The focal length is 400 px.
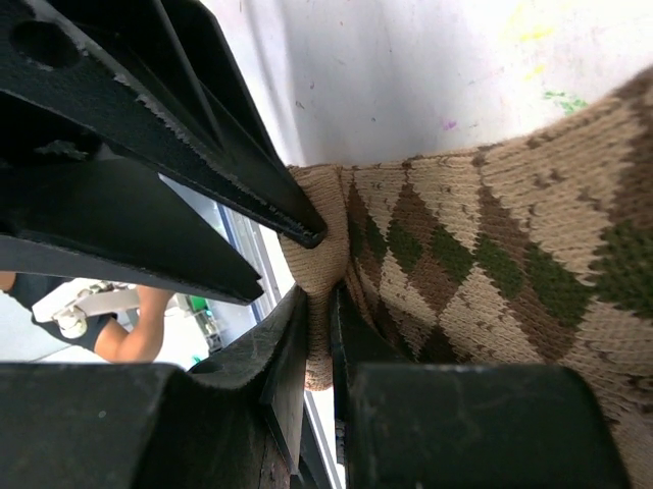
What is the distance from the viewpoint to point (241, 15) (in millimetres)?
175

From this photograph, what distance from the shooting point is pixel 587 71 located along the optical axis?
6.2 centimetres

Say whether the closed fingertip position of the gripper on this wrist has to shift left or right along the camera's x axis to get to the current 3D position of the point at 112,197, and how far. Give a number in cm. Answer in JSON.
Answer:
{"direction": "left", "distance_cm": 6.1}

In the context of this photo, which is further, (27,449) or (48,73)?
(48,73)

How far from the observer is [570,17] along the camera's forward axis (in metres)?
0.062

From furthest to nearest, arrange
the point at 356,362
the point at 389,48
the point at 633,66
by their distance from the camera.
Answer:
the point at 389,48, the point at 356,362, the point at 633,66

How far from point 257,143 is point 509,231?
81 mm

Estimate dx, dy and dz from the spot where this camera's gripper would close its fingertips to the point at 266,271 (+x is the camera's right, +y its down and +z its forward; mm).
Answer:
(-43, 2, 136)

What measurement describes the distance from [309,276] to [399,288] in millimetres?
32

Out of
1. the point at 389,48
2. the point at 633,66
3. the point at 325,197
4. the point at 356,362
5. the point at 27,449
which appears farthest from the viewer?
the point at 325,197

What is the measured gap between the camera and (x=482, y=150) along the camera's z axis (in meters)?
0.072

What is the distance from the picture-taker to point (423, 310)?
0.108 m

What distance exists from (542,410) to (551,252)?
0.038 meters

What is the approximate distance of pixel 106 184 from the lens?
0.395 feet

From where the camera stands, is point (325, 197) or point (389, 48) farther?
point (325, 197)

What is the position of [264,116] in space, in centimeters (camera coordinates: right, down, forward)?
(-3.3, -6.0, 19.0)

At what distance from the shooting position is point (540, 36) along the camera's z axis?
67 millimetres

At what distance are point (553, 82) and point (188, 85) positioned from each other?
8.4 cm

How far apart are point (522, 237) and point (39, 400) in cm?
6.8

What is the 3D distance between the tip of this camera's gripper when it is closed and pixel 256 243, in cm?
14.3

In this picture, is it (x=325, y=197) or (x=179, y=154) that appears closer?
(x=179, y=154)

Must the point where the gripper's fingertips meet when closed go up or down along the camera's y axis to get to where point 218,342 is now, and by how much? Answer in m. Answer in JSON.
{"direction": "down", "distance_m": 0.180}

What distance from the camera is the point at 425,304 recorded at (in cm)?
10.6

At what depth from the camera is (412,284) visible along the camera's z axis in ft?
0.357

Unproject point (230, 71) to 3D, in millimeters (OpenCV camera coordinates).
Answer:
(-32, -52, 122)

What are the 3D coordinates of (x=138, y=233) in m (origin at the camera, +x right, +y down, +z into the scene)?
(-0.057, -0.003, 0.117)

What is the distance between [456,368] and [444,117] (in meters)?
0.072
